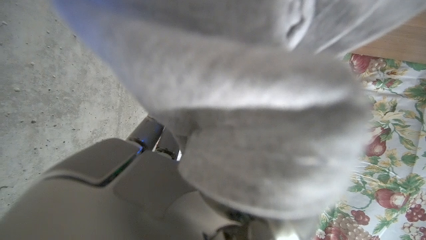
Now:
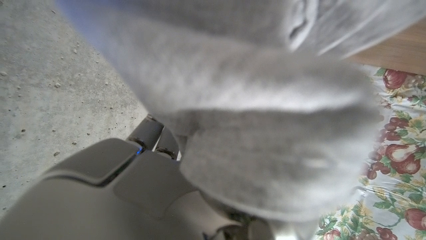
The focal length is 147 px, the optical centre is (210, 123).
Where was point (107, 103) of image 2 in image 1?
[24, 116]
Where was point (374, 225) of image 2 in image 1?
[349, 208]
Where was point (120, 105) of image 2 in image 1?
[49, 117]
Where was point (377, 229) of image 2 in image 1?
[352, 212]
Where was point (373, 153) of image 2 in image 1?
hidden
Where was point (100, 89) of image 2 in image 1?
[5, 98]
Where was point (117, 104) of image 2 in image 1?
[44, 115]
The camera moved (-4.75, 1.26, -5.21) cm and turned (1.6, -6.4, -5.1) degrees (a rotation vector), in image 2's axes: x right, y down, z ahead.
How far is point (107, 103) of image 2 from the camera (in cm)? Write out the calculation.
In image 1: (24, 116)
Lens distortion: small
With the camera's turn undone = (24, 116) rotated by (-1.6, 6.4, 5.1) degrees = (63, 107)
Disparity in x = 63 - 107 = -44 px
Pixels from centre = 63 - 210 = -147 px
Depth = (focal length × move right - pixels from centre × move ahead) / disparity = (147 × (-4.75) - (-147) × (-5.21)) / (-44) = (-698.25 - 765.87) / (-44) = -1464.12 / (-44) = 33.3 cm
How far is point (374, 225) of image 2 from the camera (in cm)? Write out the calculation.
In image 1: (349, 208)
Lens distortion: small, but non-square pixels can throw off triangulation
Estimated depth ≈ 49.3 cm
